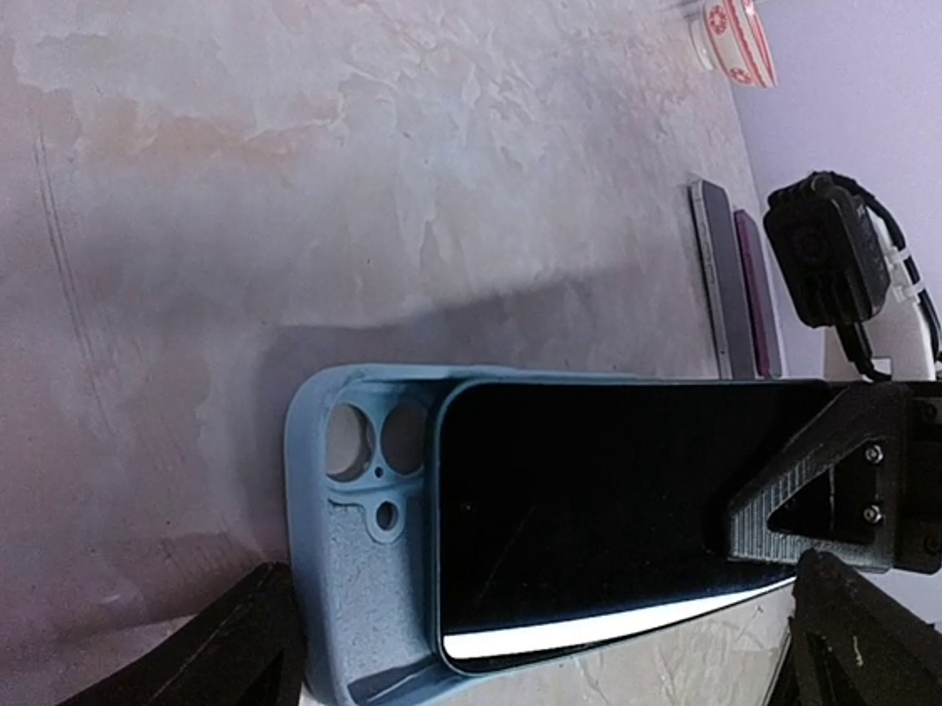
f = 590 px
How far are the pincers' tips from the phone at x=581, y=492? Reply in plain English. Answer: From the fingertips, the distance to the phone at x=581, y=492 comes to 43 mm.
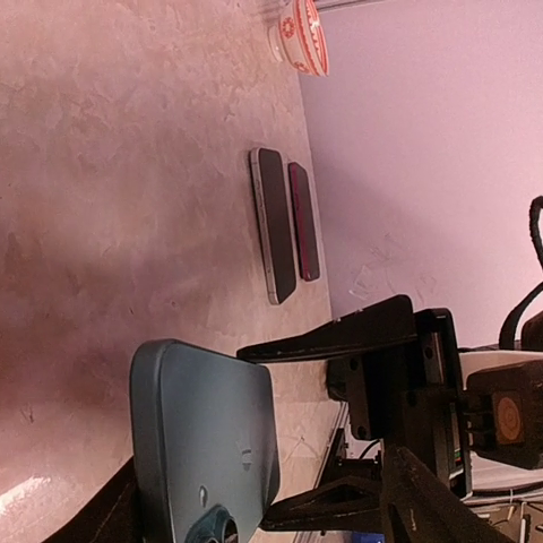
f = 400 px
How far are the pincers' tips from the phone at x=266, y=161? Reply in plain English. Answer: From the fingertips, the distance to the phone at x=266, y=161 comes to 309 mm.
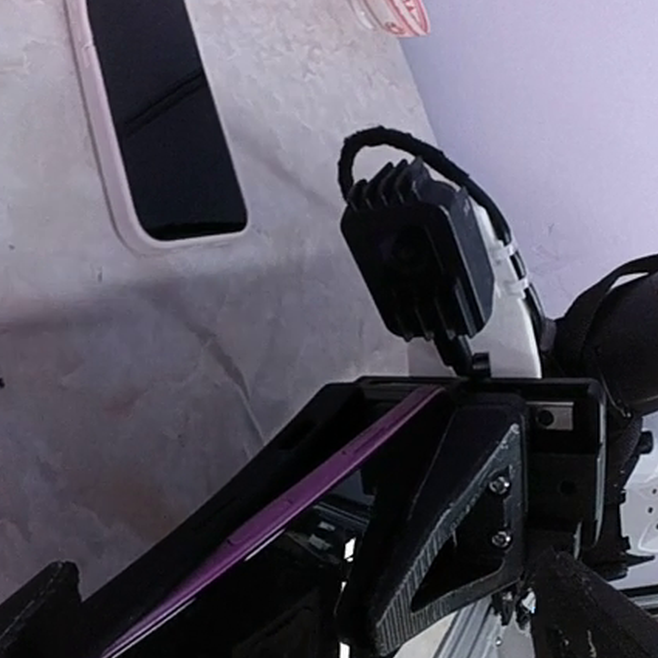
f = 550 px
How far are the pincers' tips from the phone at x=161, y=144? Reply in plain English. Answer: From the fingertips, the distance to the phone at x=161, y=144 comes to 186 mm.
